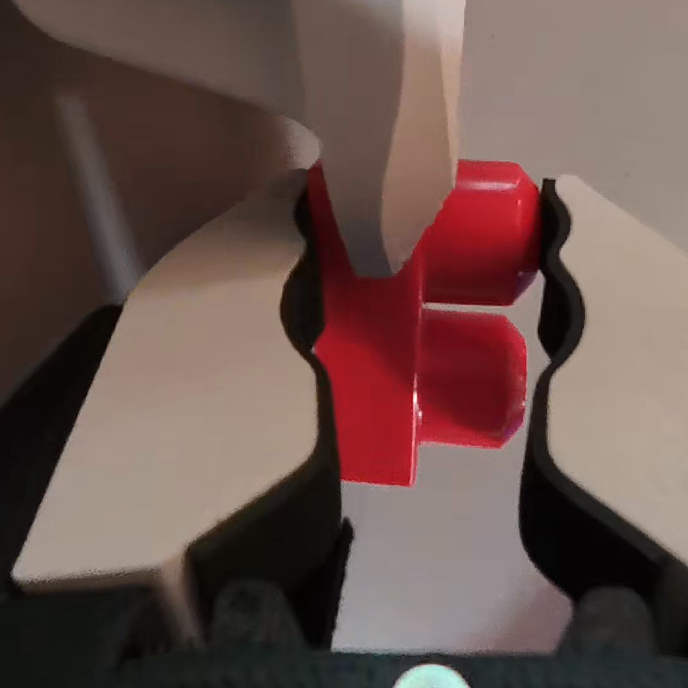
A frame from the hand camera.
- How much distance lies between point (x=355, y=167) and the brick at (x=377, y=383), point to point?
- 2.0 inches.
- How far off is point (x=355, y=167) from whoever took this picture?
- 3.6 inches.
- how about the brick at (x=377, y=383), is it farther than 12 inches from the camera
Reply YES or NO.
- NO.
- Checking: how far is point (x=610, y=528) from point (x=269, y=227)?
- 2.6 inches.
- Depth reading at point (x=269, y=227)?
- 4.4 inches.
